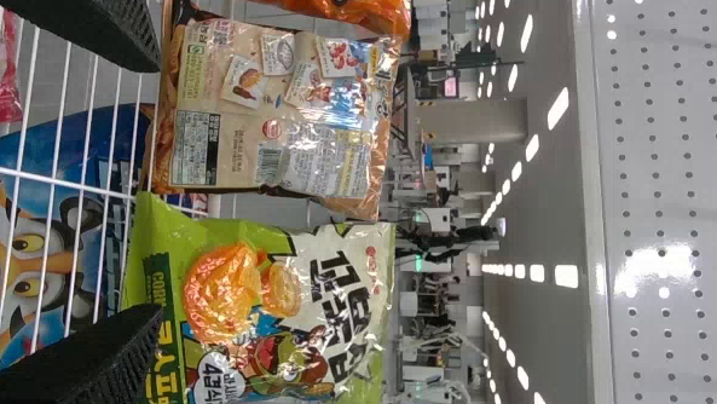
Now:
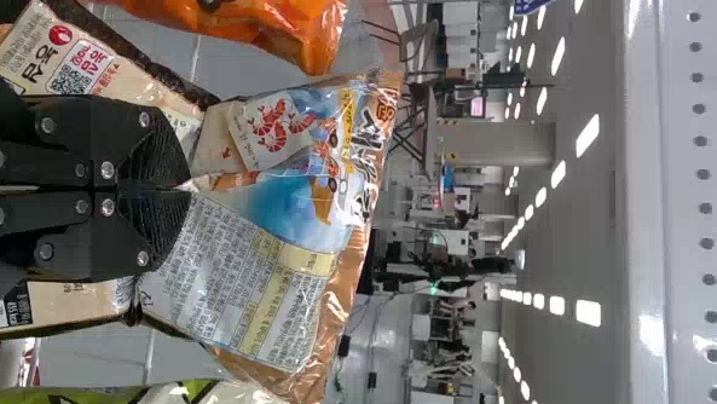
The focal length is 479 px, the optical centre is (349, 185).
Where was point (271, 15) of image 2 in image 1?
[375, 6]
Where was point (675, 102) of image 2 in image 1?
[604, 47]
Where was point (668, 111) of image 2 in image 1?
[600, 53]
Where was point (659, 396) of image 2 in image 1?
[601, 201]
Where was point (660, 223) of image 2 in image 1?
[598, 113]
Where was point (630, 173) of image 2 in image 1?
[581, 87]
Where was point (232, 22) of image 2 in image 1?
[353, 12]
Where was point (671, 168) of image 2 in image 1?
[603, 83]
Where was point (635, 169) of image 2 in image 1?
[584, 85]
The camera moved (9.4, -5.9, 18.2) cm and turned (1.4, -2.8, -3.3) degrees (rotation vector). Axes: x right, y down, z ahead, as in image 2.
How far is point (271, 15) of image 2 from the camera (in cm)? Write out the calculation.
In image 1: (375, 6)
Lens distortion: small
Corrected for the turn = (375, 6) rotated by (-1.4, 2.8, 3.3) degrees = (408, 21)
Disparity in x = 408 − 271 = 137 px
Pixels from centre = 408 − 349 = 59 px
Depth = (focal length × move right − pixels from centre × move ahead) / disparity = (479 × 9.4 − 59 × 18.2) / 137 = (4502.6 − 1073.8) / 137 = 3428.8 / 137 = 25.0 cm
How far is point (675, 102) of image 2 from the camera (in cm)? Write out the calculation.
In image 1: (604, 47)
Lens distortion: small
Corrected for the turn = (604, 47) rotated by (-1.4, 2.8, 3.3) degrees = (641, 72)
Disparity in x = 641 − 675 = -34 px
Pixels from centre = 641 − 349 = 292 px
Depth = (focal length × move right − pixels from centre × move ahead) / disparity = (479 × 9.4 − 292 × 18.2) / (-34) = (4502.6 − 5314.4) / (-34) = -811.8 / (-34) = 23.9 cm
